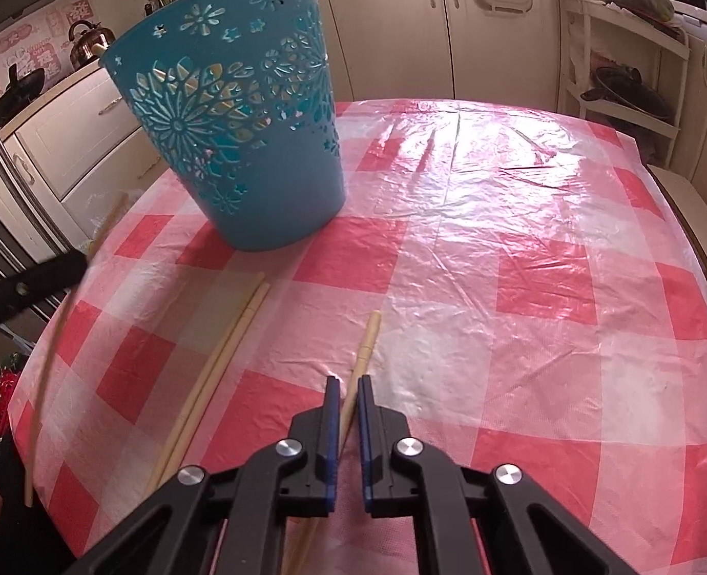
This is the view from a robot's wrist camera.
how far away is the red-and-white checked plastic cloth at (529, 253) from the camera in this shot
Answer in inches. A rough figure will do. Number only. 6
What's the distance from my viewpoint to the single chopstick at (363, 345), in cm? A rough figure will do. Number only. 14
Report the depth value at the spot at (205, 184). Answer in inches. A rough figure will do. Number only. 6
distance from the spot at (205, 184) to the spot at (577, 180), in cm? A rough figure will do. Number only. 25
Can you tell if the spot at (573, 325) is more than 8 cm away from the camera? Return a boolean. True
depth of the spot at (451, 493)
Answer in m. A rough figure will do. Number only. 0.06
